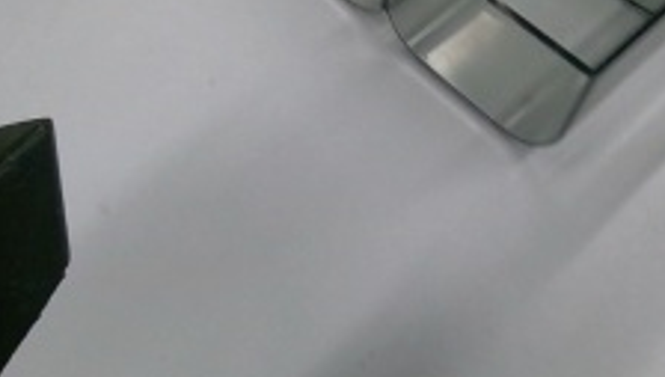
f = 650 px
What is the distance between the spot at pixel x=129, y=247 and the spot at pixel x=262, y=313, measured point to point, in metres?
0.040 m.
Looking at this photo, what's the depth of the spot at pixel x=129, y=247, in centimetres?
17.0 cm.
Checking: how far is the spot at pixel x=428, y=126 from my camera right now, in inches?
7.0 in.
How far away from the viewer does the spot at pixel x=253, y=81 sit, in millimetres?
188 mm.
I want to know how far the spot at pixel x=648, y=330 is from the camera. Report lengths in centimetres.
15.4 cm.
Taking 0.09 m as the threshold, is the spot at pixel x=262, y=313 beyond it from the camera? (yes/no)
Yes.
